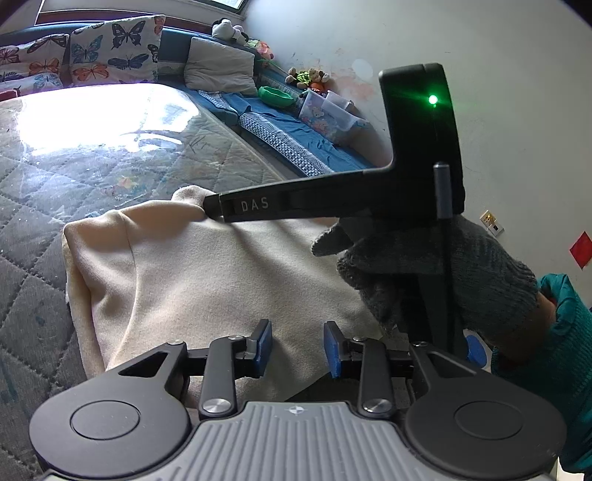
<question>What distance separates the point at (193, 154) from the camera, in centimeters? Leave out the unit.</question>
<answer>30.3</answer>
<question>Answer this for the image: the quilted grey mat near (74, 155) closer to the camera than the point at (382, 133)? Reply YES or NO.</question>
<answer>YES.</answer>
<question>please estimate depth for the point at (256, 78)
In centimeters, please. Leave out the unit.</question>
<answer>197.4</answer>
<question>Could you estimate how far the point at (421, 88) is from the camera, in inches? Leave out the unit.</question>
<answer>3.9</answer>
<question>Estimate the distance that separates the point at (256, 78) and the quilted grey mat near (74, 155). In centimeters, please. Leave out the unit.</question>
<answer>229.0</answer>
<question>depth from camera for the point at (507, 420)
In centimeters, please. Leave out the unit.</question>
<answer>4.3</answer>
